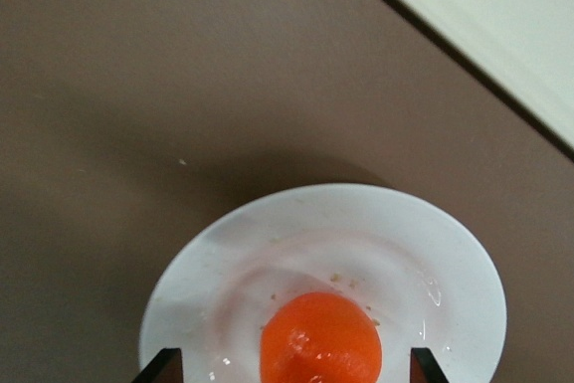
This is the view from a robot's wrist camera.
**Question:** How far left or right of the fingertips is the plate located at column 200, row 256 in inches? Reply in plain English.
**Answer:** I'd say 2.2 inches to the left.

**Question:** What is the separation between the fingertips and the orange located at column 320, row 356 in inches? Reply in plain English.
**Answer:** Estimated at 1.3 inches.

**Question:** In the gripper frame, what's the up/down move from the current aim to the plate located at column 200, row 256 in inches? Reply in plain English.
**Answer:** Roughly 1.3 inches up.

**Question:** How far must you still advance to be level with the plate located at column 200, row 256 in inches? Reply in plain English.
**Answer:** The plate located at column 200, row 256: 2.0 inches.

